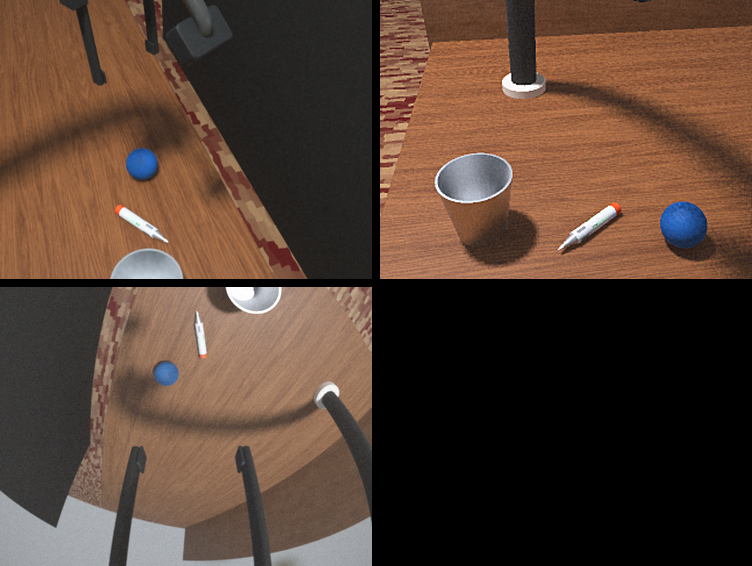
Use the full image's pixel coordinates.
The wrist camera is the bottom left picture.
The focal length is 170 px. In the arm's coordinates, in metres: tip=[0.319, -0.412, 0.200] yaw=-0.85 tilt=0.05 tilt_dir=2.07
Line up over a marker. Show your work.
Marker: at (200, 337)
Spot straight below the gripper: (197, 337)
Error right in the picture ≈ 0.008 m
Error up in the picture ≈ 0.003 m
Picture right, in the arm's axes = (cos(yaw), sin(yaw)) = (cos(-0.85), sin(-0.85)) = (0.660, -0.751)
Picture up, in the arm's axes = (-sin(yaw), cos(yaw)) = (0.751, 0.660)
Move = error right * picture right + error up * picture up = 0.008 * (0.660, -0.751) + 0.003 * (0.751, 0.660) = (0.008, -0.004) m
Target = tip + move = (0.319, -0.412) + (0.008, -0.004) = (0.327, -0.416) m
Length of the move = sqrt(0.008^2 + (-0.004)^2) = 0.009 m
Already lined up (within 0.02 m)? 0.009 < 0.02, so yes
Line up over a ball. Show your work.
Ball: at (166, 374)
Spot straight below the gripper: (197, 337)
Error right in the picture ≈ -0.064 m
Error up in the picture ≈ -0.069 m
Picture right, in the arm's axes = (cos(yaw), sin(yaw)) = (cos(-0.85), sin(-0.85)) = (0.660, -0.751)
Picture up, in the arm's axes = (-sin(yaw), cos(yaw)) = (0.751, 0.660)
Move = error right * picture right + error up * picture up = -0.064 * (0.660, -0.751) + (-0.069) * (0.751, 0.660) = (-0.094, 0.003) m
Target = tip + move = (0.319, -0.412) + (-0.094, 0.003) = (0.225, -0.409) m
Length of the move = sqrt((-0.094)^2 + 0.003^2) = 0.094 m
Already lined up (within 0.02 m)? 0.094 >= 0.02, so no
